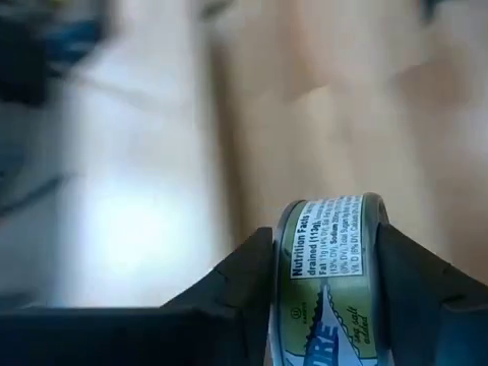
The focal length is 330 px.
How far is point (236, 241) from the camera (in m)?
0.21
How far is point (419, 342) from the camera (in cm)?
6.8
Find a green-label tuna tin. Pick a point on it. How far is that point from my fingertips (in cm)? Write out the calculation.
Where the fingertips would meet: at (322, 243), depth ≈ 11.0 cm
Green-label tuna tin: at (324, 324), depth ≈ 8.2 cm
Forward = object depth − fingertip depth = 8.2 − 11.0 = -2.8 cm
Right of the fingertips ≈ -0.2 cm
Down from the fingertips ≈ 1.6 cm
Total distance = √(forward² + right² + down²) = √((-2.8)² + (-0.2)² + 1.6²) = 3.2 cm
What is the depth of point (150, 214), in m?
0.26
